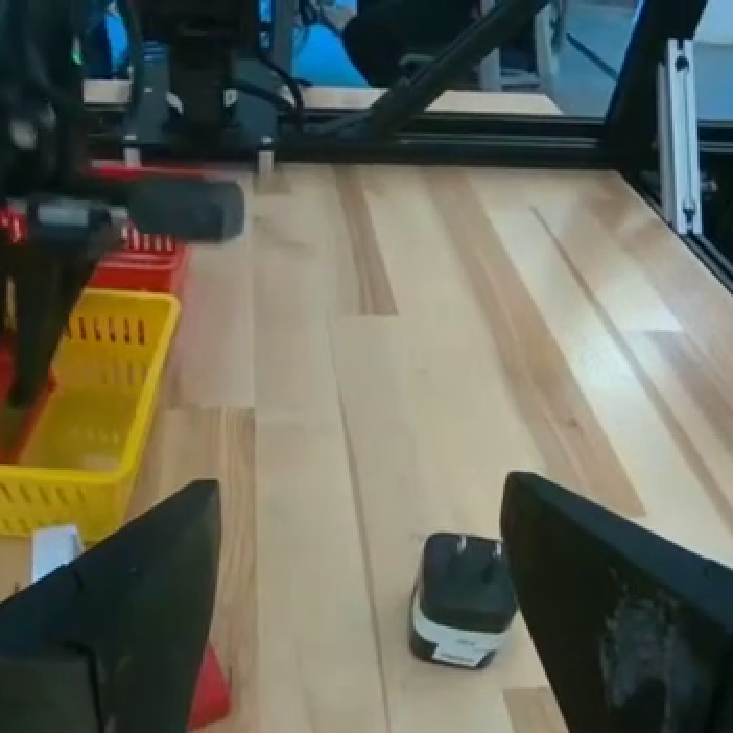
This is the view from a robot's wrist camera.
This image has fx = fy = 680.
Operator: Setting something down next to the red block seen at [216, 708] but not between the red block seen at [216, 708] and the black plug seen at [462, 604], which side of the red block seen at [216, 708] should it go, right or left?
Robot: left
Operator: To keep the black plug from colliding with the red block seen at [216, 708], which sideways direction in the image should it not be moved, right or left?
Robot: left
